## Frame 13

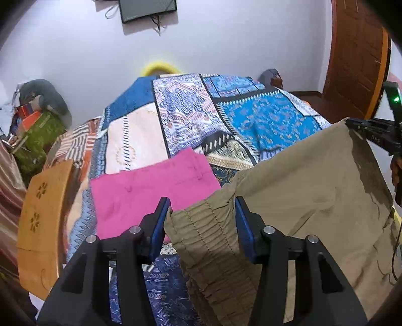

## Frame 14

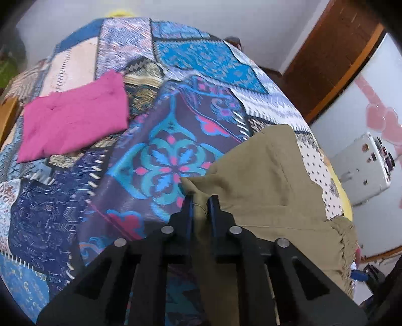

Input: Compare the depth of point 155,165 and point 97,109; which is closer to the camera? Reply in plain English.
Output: Point 155,165 sits closer.
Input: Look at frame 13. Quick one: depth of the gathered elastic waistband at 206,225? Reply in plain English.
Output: The camera is 10.3 centimetres from the gathered elastic waistband at 206,225.
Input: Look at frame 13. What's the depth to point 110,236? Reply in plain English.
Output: 22.7 centimetres or so.
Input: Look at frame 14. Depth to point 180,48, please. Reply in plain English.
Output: 34.3 centimetres.
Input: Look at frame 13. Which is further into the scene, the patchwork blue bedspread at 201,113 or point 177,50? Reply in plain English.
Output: Point 177,50 is the farther one.
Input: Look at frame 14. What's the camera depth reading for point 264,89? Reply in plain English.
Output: Approximately 32.8 centimetres.
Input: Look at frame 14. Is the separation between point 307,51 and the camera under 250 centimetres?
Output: yes
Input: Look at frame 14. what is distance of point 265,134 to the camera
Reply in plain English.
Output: It's about 17.0 centimetres away.
